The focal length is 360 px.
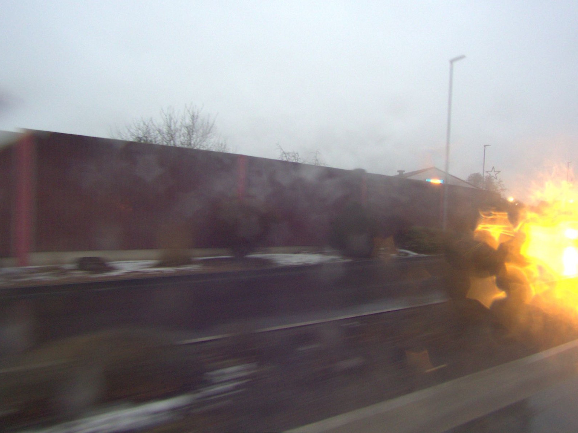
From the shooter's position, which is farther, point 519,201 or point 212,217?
point 519,201

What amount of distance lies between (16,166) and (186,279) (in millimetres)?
5097

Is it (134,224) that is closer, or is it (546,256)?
(546,256)

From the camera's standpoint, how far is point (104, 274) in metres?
7.58

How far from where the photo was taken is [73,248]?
9.27 metres

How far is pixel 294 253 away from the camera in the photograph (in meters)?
11.9

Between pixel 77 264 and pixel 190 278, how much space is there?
8.44 ft

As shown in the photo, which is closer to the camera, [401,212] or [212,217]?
[212,217]

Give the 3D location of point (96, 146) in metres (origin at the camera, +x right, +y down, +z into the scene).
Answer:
(-5.22, -1.83, 9.42)

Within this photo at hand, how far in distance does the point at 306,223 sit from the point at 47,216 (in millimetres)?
8371

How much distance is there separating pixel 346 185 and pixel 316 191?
1.68 metres

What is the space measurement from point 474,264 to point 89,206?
9134 mm

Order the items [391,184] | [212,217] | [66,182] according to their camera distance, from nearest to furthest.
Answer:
[66,182], [212,217], [391,184]

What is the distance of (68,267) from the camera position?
7599mm

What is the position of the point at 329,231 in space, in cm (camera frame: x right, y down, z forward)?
(145, 54, 1295)

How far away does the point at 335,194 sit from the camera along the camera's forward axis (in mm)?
14451

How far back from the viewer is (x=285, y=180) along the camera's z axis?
12937mm

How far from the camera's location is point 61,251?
9.07 meters

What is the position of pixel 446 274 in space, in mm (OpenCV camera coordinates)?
(2163, 768, 5016)

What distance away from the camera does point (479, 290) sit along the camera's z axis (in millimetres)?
4714

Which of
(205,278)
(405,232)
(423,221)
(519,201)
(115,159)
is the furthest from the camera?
(519,201)

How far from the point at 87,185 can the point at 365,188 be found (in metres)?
10.8

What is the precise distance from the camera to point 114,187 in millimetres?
9722
